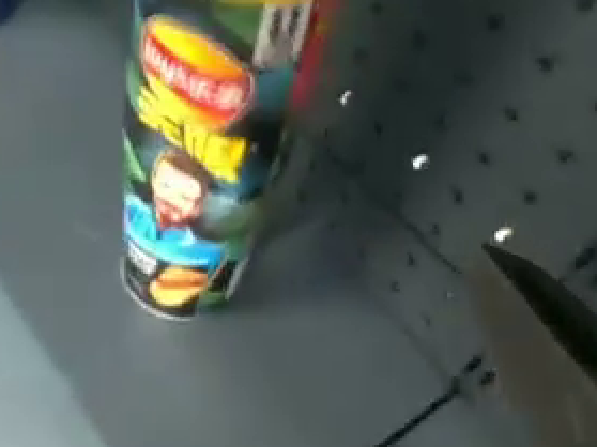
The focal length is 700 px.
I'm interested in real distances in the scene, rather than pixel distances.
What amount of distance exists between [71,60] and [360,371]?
28.4 centimetres

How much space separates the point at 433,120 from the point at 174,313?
0.158 meters

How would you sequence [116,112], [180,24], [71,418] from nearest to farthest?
[180,24]
[71,418]
[116,112]

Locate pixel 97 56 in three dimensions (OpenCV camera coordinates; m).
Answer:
(-0.140, -0.117, 0.481)

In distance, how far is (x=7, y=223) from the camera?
0.384 m

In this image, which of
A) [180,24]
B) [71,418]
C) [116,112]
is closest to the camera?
[180,24]

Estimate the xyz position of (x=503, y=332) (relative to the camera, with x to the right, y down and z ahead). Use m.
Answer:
(0.031, 0.017, 0.117)

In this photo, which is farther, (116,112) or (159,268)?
(116,112)

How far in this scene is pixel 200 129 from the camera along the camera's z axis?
26.7 cm

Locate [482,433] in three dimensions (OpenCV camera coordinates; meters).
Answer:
(0.093, 0.110, 0.384)

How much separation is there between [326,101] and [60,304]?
17.5 cm

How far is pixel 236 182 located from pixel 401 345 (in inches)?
6.38

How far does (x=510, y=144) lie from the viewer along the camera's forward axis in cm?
31.4

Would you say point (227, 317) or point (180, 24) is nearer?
point (180, 24)

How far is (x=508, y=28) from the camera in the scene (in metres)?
0.290

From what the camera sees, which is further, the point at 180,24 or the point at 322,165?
the point at 322,165

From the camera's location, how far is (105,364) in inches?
13.72

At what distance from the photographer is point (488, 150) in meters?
0.323

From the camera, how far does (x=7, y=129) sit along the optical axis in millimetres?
426

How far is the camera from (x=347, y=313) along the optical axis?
0.406m

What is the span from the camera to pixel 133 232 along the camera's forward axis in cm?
33.7

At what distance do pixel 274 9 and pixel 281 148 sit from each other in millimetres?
74

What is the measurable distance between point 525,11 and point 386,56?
0.067 metres
